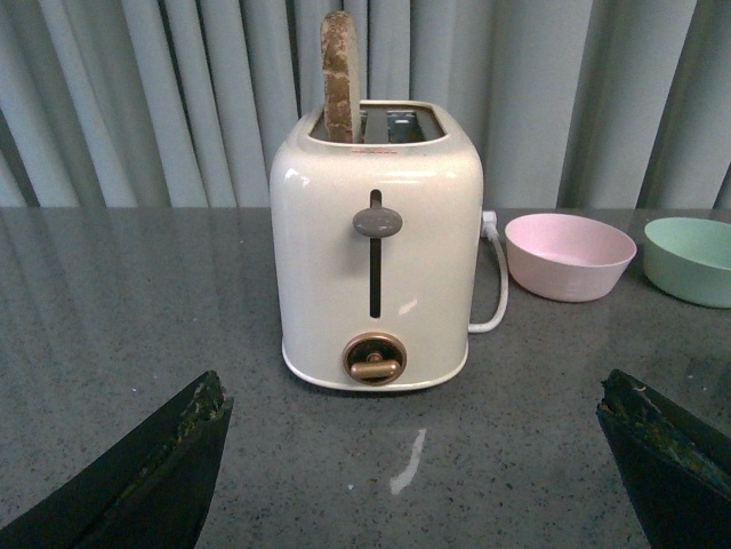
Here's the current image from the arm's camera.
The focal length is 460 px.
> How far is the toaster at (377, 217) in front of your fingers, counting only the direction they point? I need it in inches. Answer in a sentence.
Ignoring sideways offset, the toaster at (377, 217) is ahead of the fingertips along the approach axis by 4.9 inches.
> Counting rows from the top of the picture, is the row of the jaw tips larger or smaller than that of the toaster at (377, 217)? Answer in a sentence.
The row number is larger for the jaw tips.
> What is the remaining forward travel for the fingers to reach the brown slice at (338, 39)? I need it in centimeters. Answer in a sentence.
In the pointing direction, the distance still to close between the jaws and the brown slice at (338, 39) is 23.7 centimeters.
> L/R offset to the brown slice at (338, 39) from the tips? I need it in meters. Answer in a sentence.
The side-to-side move that centers the gripper on the brown slice at (338, 39) is 0.025 meters left.
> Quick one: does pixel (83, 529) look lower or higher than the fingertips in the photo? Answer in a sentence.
In the photo, pixel (83, 529) appears lower than the fingertips.
